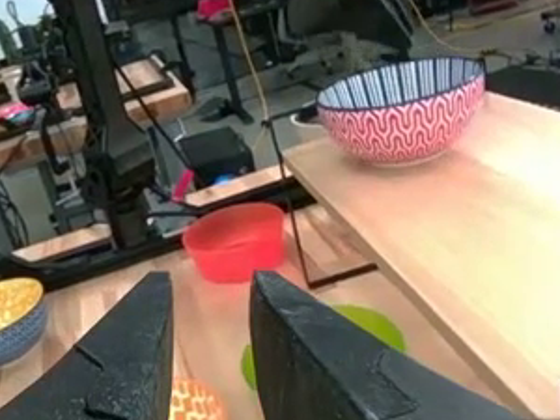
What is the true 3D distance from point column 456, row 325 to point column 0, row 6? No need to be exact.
Approximately 345cm

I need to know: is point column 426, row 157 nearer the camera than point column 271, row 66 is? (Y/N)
Y

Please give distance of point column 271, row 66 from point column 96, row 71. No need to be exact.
Approximately 408cm

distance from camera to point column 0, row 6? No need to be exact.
Approximately 311cm

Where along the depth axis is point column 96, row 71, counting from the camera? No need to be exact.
Approximately 66cm

